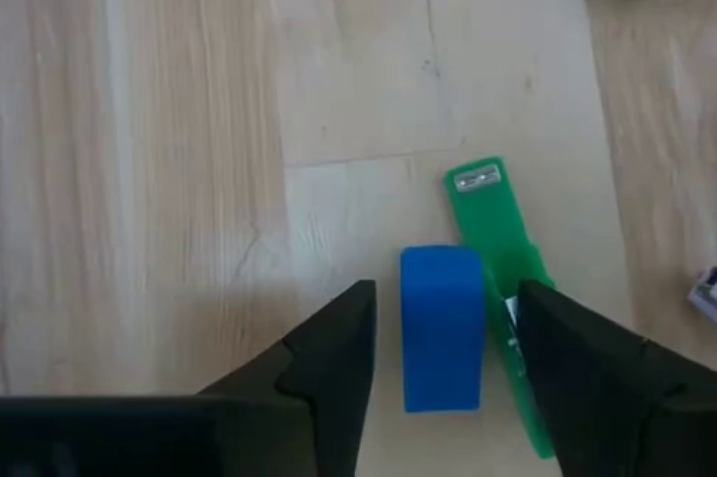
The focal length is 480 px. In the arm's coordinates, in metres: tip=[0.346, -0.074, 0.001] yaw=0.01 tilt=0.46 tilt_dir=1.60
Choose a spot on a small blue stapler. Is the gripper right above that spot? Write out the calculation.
Small blue stapler: at (439, 326)
Where the gripper would land: (450, 299)
Error right in the picture ≈ -0.002 m
Error up in the picture ≈ -0.005 m
Picture right, in the arm's axes = (cos(yaw), sin(yaw)) = (cos(0.01), sin(0.01)) = (1.000, 0.010)
Picture up, in the arm's axes = (-sin(yaw), cos(yaw)) = (-0.010, 1.000)
Move = error right × picture right + error up × picture up = -0.002 × (1.000, 0.010) + (-0.005) × (-0.010, 1.000) = (-0.002, -0.005) m
New position = tip + move = (0.346, -0.074) + (-0.002, -0.005) = (0.344, -0.079) m
Length of the move = √((-0.002)² + (-0.005)²) = 0.005 m
Lined up (within 0.02 m)? 0.005 < 0.02, so yes
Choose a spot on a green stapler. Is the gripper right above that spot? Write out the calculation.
Green stapler: at (496, 278)
Where the gripper would land: (450, 299)
Error right in the picture ≈ 0.013 m
Error up in the picture ≈ 0.005 m
Picture right, in the arm's axes = (cos(yaw), sin(yaw)) = (cos(0.01), sin(0.01)) = (1.000, 0.010)
Picture up, in the arm's axes = (-sin(yaw), cos(yaw)) = (-0.010, 1.000)
Move = error right × picture right + error up × picture up = 0.013 × (1.000, 0.010) + 0.005 × (-0.010, 1.000) = (0.013, 0.005) m
New position = tip + move = (0.346, -0.074) + (0.013, 0.005) = (0.359, -0.069) m
Length of the move = √(0.013² + 0.005²) = 0.014 m
Lined up (within 0.02 m)? 0.014 < 0.02, so yes
